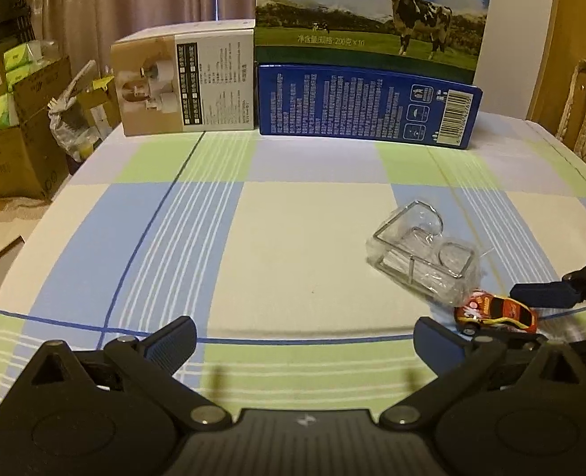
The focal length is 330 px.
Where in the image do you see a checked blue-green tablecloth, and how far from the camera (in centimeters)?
(270, 233), 26.4 centimeters

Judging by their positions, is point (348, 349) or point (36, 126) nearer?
point (348, 349)

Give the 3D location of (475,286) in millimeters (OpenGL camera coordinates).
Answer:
(132, -35, -212)

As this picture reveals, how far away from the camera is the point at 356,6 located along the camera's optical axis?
0.957 ft

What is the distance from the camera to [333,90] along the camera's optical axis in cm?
35.6

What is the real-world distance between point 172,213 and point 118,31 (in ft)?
4.534

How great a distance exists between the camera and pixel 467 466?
0.132 feet

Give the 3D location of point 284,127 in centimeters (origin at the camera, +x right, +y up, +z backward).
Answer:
(-1.1, 13.5, -38.8)

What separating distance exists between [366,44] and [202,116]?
0.707 feet

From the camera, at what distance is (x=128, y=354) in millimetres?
82

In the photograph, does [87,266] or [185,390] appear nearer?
[185,390]

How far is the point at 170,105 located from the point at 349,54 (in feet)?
0.737

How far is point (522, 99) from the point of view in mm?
562

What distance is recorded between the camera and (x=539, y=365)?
0.065 metres

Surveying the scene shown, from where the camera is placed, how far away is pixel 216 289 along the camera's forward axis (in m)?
0.220

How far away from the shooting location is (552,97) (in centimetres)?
50.0

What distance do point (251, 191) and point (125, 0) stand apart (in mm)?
1393

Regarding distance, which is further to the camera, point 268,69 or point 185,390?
point 268,69
